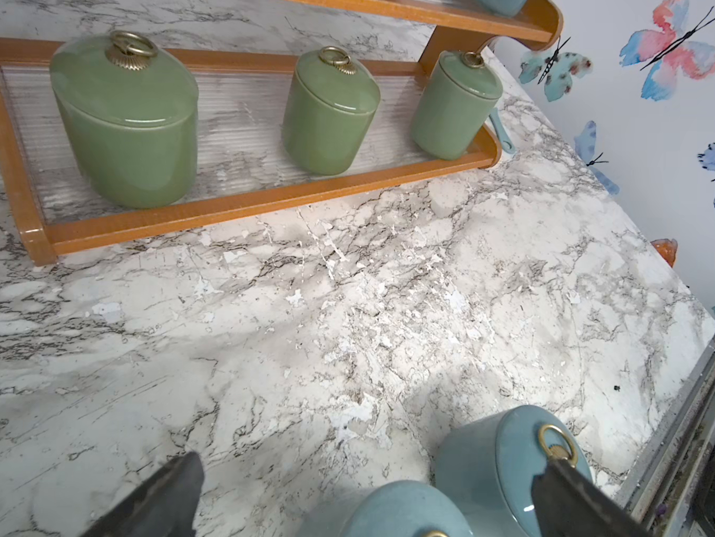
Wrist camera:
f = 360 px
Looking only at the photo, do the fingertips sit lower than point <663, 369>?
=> Yes.
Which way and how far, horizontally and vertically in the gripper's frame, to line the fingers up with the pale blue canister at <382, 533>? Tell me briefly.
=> Go 1 centimetre right and 7 centimetres down.
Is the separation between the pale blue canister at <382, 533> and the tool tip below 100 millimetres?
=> yes
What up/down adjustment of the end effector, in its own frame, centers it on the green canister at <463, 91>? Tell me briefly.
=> Move the gripper 8 centimetres up.
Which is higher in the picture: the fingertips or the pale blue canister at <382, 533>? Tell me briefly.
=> The fingertips are higher in the picture.
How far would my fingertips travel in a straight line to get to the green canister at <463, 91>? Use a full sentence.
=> The green canister at <463, 91> lies roughly 37 centimetres from the fingertips.
